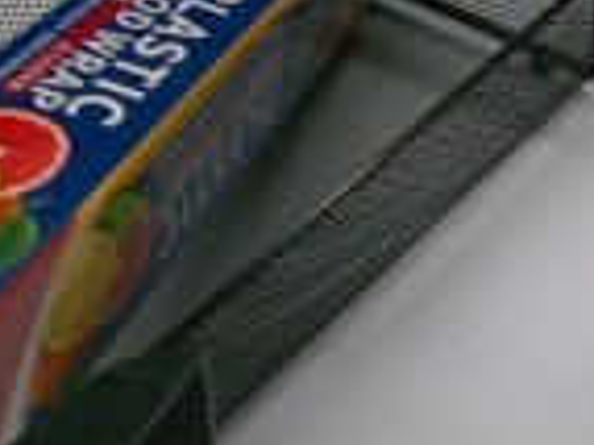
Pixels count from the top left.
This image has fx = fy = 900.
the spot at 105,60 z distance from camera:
11 inches.
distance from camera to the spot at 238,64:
12 inches.
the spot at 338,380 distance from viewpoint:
12 inches.
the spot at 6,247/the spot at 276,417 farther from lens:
The spot at 276,417.
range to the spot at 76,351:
10 inches.
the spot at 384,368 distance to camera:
12 inches.
